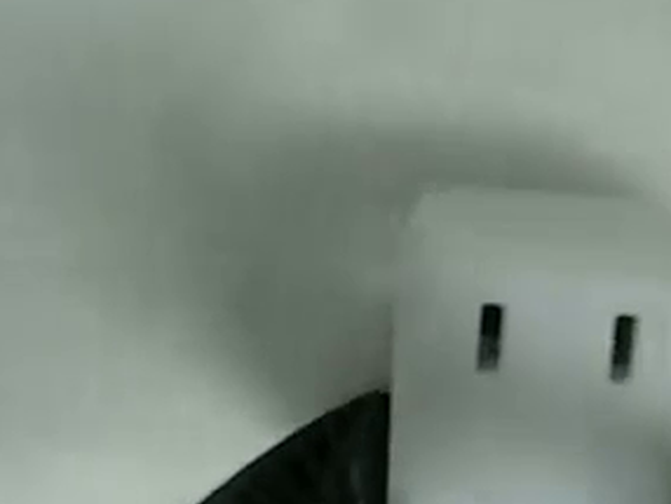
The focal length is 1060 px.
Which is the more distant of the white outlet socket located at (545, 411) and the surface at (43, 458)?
Farther: the surface at (43, 458)

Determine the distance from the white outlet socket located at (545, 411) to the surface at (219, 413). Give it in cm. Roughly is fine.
Approximately 4 centimeters.

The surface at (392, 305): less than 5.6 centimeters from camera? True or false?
False.

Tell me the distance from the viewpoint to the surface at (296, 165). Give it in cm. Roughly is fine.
That's 11 centimeters.

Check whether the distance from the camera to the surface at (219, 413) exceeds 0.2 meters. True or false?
False.

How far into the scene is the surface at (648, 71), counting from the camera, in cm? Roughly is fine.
Somewhere near 11 centimeters.

